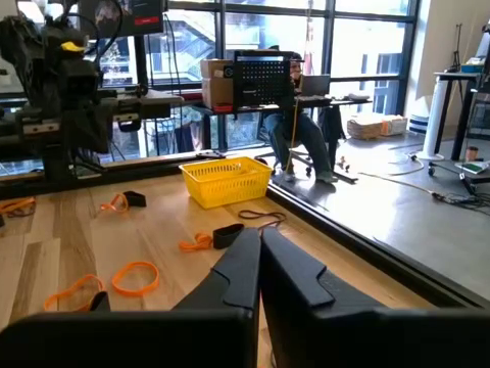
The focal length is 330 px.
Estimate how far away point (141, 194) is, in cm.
60.9
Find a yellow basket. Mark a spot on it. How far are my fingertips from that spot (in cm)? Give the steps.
Where the fingertips would meet: pixel (263, 241), depth ≈ 10.9 cm
Yellow basket: pixel (228, 180), depth ≈ 58.7 cm
Forward = object depth − fingertip depth = 58.7 − 10.9 = 47.8 cm
Right of the fingertips ≈ -1.6 cm
Down from the fingertips ≈ -2.6 cm
Distance = √(forward² + right² + down²) = √(47.8² + (-1.6)² + (-2.6)²) = 47.9 cm
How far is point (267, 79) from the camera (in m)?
2.476
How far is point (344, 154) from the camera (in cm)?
403.6
